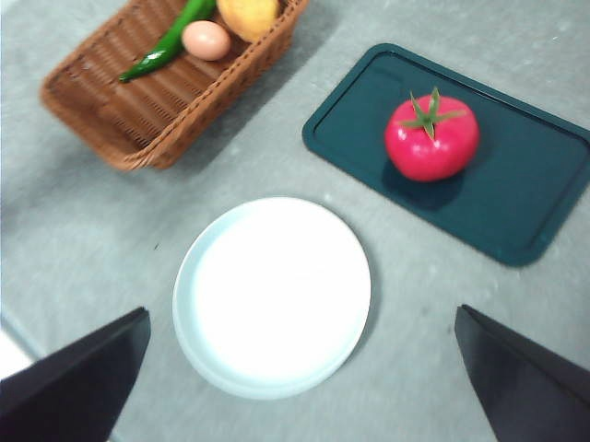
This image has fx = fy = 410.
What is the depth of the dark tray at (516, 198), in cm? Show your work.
Actual size ≈ 26.8 cm
Edges: (341, 82), (571, 211)
Apparent size = sqrt((571 - 341)^2 + (211 - 82)^2) = 264 px
Depth = focal length * actual size / apparent size = 410 * 26.8 / 264 = 41.6 cm
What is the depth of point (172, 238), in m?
0.45
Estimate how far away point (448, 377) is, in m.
0.35
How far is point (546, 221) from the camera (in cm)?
38.1
